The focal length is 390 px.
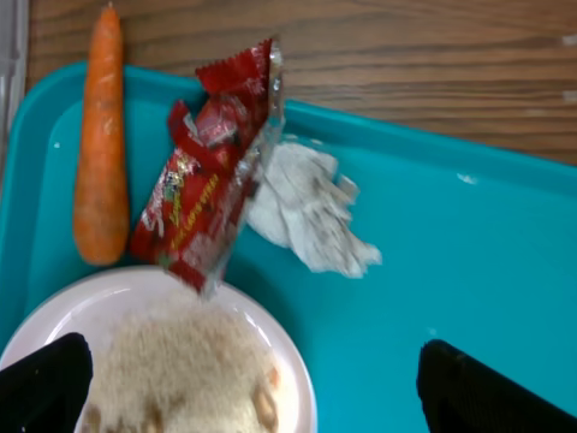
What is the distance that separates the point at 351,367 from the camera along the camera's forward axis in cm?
25.0

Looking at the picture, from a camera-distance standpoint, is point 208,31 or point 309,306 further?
point 309,306

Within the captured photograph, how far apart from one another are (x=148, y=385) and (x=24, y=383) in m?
0.173

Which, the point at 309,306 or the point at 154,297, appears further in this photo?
the point at 309,306

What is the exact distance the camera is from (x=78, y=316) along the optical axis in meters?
0.216

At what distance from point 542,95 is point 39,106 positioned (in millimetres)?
291

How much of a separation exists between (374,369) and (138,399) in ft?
0.479

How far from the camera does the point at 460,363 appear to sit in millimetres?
82

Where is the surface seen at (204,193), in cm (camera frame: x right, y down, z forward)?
(-4.6, -1.3, 21.1)

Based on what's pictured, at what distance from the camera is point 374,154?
236 mm

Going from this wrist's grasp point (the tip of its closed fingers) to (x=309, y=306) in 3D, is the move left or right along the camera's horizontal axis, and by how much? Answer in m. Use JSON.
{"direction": "right", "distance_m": 0.022}

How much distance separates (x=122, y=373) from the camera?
0.728 ft

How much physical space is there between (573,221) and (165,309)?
25.9 centimetres

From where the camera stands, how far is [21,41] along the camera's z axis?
198 mm

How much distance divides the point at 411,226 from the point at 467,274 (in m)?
0.048

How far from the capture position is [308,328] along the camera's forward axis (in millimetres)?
243

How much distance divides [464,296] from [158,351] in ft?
0.629

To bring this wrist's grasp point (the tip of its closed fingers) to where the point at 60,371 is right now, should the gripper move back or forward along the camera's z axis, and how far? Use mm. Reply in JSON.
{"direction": "back", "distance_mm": 17}

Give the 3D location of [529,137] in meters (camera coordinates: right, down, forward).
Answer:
(0.147, -0.048, 0.251)

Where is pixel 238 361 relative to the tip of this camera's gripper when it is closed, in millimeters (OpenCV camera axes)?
(-21, 52, 135)

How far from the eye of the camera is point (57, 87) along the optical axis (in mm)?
194

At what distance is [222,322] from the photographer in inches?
8.90

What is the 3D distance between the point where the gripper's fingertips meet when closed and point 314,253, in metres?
0.111

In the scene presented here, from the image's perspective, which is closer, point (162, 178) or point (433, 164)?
point (162, 178)

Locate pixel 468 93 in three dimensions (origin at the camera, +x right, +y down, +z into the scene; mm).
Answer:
(107, -74, 243)
